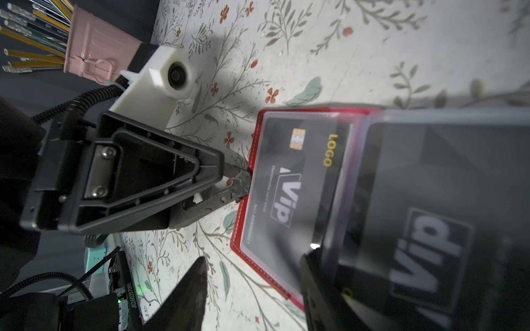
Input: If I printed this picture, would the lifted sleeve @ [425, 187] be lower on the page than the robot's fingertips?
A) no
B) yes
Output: A)
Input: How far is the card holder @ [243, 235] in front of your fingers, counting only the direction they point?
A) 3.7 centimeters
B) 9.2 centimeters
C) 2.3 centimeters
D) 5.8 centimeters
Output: A)
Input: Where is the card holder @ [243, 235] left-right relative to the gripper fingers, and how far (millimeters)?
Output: left by 11 millimeters
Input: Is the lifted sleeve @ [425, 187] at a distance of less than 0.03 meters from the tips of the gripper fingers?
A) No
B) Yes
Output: A)
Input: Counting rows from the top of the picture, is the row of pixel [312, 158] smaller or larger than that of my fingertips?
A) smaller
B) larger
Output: A)
